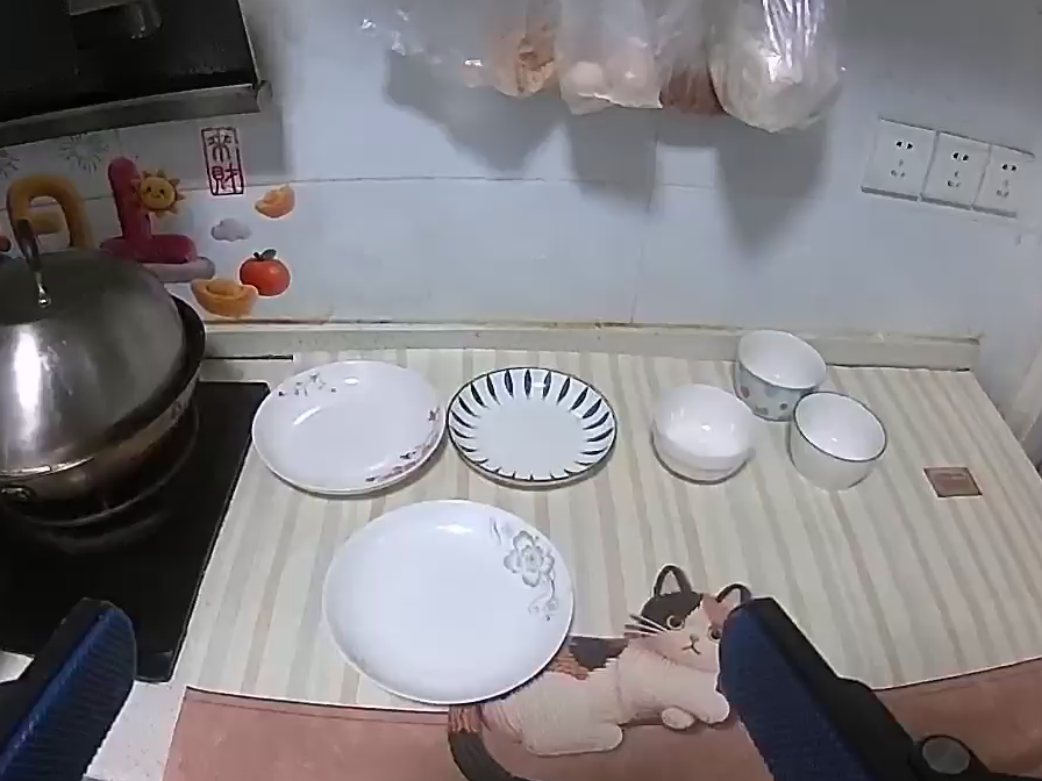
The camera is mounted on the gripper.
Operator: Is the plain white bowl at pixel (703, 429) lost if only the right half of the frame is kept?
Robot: no
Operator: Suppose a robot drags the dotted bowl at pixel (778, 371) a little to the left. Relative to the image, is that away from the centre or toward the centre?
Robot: toward the centre
